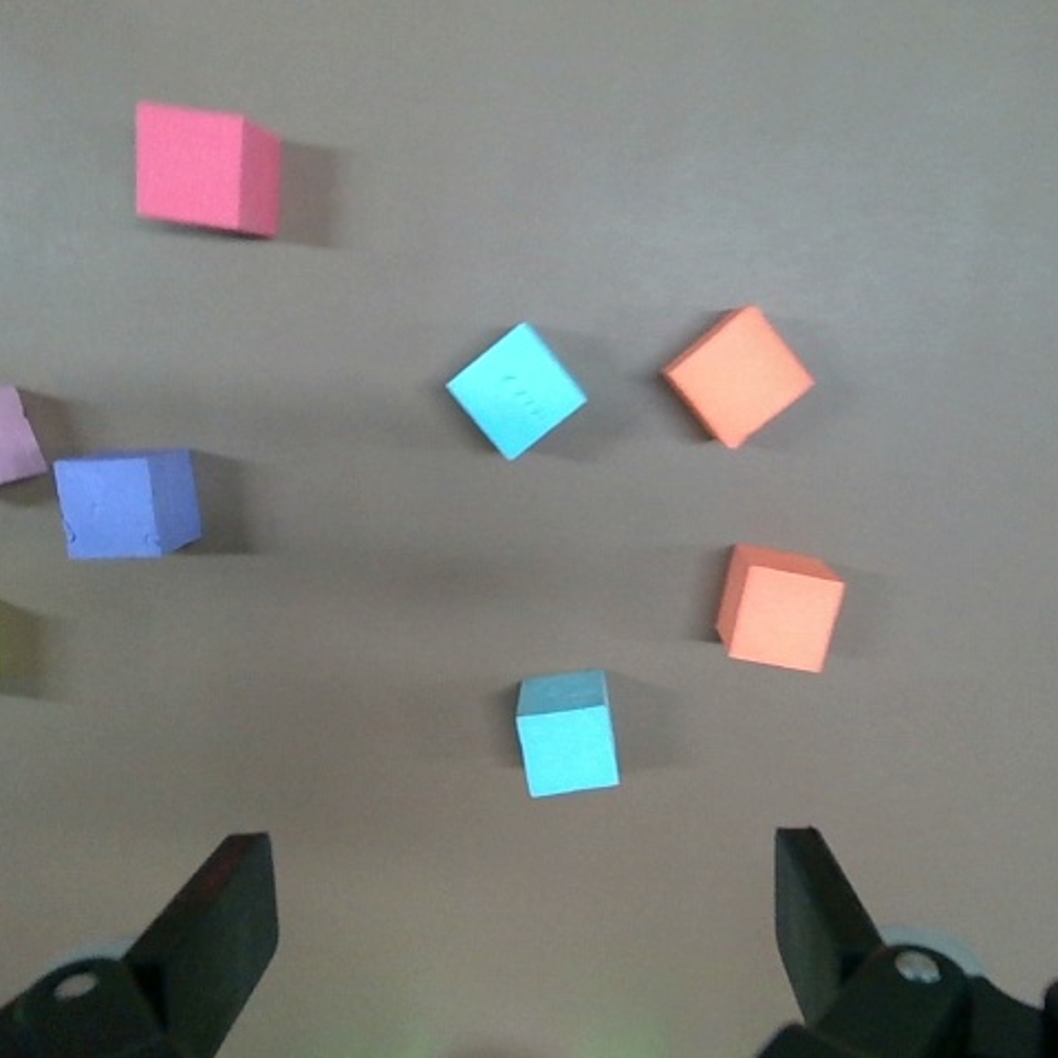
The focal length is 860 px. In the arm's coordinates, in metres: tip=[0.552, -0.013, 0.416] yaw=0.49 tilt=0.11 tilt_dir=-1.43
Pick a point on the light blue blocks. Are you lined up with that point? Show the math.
Light blue blocks: pixel (567, 732)
Where the gripper would land: (583, 484)
Offset right in the image ≈ -0.010 m
Offset up in the image ≈ -0.153 m
Image right, in the arm's axes = (cos(yaw), sin(yaw)) = (cos(0.49), sin(0.49)) = (0.882, 0.471)
Image up, in the arm's axes = (-sin(yaw), cos(yaw)) = (-0.471, 0.882)
Move = offset right · image right + offset up · image up = -0.010 · (0.882, 0.471) + (-0.153) · (-0.471, 0.882) = (0.063, -0.140) m
Goal = tip + move = (0.552, -0.013) + (0.063, -0.140) = (0.615, -0.153) m
Length of the move = √(0.063² + (-0.140)²) = 0.154 m
Lined up (within 0.02 m)? 0.154 ≥ 0.02, so no
